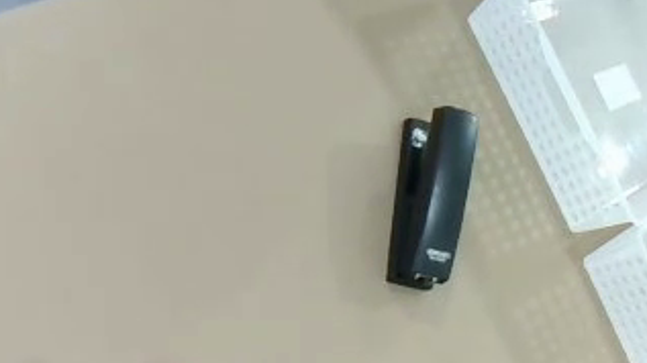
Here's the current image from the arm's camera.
### Tell me the width of the black stapler in the real world.
About 4.7 cm across.

### Along whichever side is longest, how long is the black stapler?
Estimated 11.8 cm.

### How far is the black stapler from where the picture was taken?
I'd say 47.0 cm.

